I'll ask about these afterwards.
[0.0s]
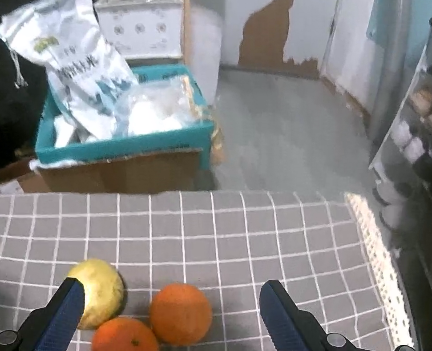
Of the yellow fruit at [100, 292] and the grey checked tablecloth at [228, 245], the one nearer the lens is the yellow fruit.
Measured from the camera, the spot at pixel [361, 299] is 28.4 cm away.
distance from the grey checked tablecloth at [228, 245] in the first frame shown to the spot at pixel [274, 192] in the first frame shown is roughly 10.3 cm
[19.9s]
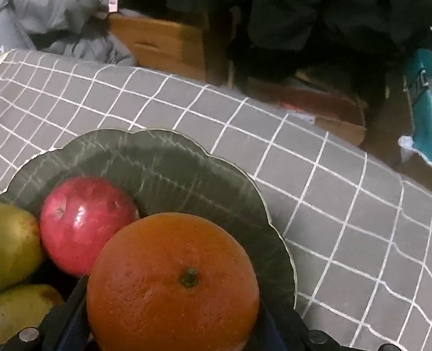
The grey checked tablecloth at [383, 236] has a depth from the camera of 17.9 cm.
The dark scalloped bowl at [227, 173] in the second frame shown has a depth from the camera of 18.0 cm.
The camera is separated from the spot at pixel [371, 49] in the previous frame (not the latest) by 128.6 cm.
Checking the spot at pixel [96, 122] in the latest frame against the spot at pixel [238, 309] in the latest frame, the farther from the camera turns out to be the spot at pixel [96, 122] in the latest frame.
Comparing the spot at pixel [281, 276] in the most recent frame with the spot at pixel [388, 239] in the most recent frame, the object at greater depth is the spot at pixel [388, 239] in the most recent frame.
